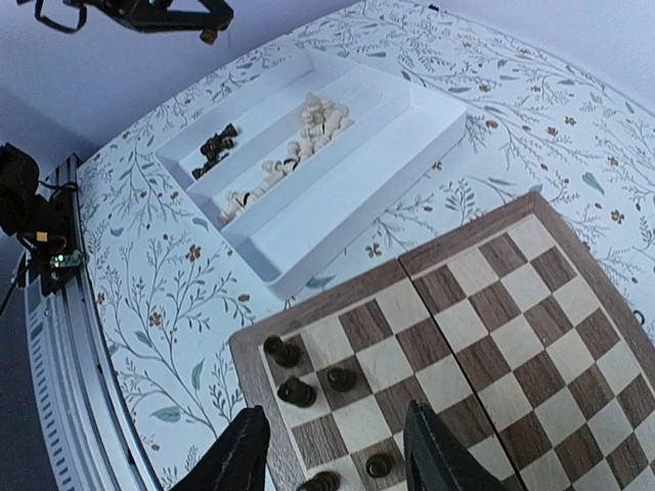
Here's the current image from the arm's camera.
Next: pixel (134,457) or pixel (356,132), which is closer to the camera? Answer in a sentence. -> Checking pixel (134,457) against pixel (356,132), the one with less depth is pixel (134,457).
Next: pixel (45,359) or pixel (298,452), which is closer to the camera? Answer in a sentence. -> Checking pixel (45,359) against pixel (298,452), the one with less depth is pixel (298,452).
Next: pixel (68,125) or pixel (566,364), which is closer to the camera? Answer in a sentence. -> Checking pixel (68,125) against pixel (566,364), the one with less depth is pixel (566,364).
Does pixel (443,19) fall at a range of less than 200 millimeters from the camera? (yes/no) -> no
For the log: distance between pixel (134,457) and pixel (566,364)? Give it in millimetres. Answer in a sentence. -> The actual distance between pixel (134,457) and pixel (566,364) is close to 348 millimeters.
